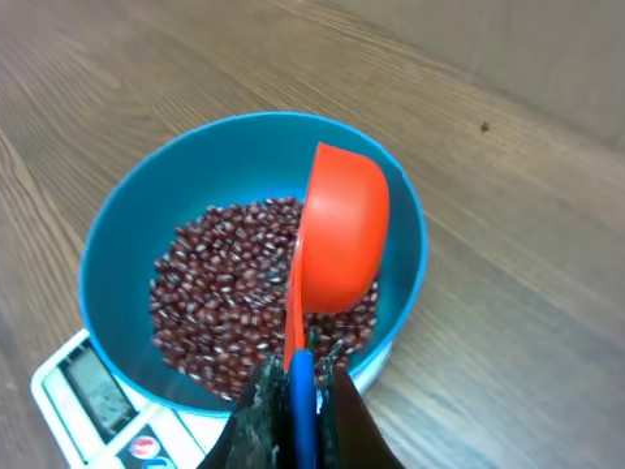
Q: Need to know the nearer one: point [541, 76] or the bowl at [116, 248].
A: bowl at [116, 248]
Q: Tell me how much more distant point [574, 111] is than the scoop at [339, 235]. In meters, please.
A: 0.227
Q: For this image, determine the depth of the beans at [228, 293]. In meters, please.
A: 0.242
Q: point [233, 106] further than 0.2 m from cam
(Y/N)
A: Y.
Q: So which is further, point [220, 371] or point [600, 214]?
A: point [600, 214]
